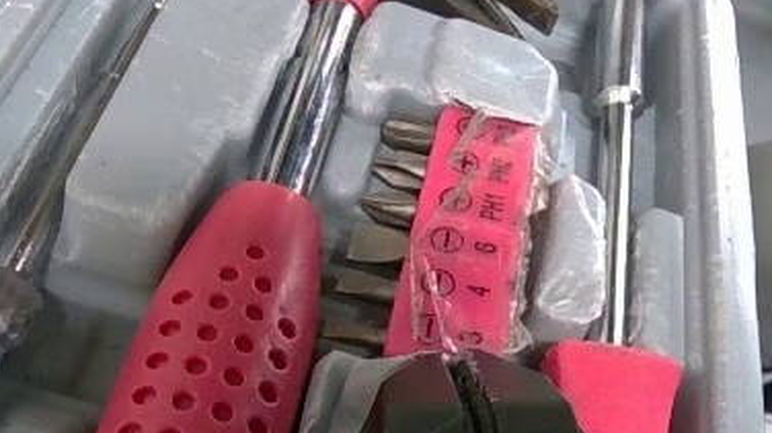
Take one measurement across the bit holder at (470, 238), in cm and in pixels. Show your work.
Actual span ≈ 1.8 cm
Endpoints: (412, 226), (526, 251)
Apparent span = √((526 − 412)² + (251 − 226)²) = 117 px
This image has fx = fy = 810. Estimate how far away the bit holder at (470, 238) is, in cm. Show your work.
Depth = focal length × actual span ÷ apparent span = 810 × 1.8 ÷ 117 = 12.5 cm
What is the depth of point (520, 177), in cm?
13.1
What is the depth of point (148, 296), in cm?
11.5
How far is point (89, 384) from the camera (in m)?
0.111
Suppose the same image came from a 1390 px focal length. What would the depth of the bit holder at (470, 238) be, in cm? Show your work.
Depth = focal length × actual span ÷ apparent span = 1390 × 1.8 ÷ 117 = 21.4 cm
